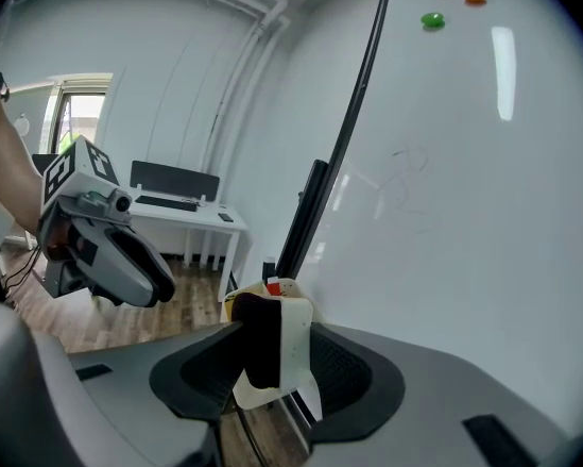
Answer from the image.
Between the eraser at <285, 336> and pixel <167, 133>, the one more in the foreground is the eraser at <285, 336>.
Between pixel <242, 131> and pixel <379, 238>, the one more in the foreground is pixel <379, 238>.
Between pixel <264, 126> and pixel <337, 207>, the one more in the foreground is pixel <337, 207>.
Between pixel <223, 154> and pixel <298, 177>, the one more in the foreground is pixel <298, 177>.
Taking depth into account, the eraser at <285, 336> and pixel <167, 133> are one hundred seventy-eight centimetres apart.
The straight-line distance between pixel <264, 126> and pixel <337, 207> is one hundred sixty-two centimetres.
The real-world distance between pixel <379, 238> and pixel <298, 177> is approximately eighty-two centimetres.
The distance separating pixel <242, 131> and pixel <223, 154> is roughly thirty-one centimetres.
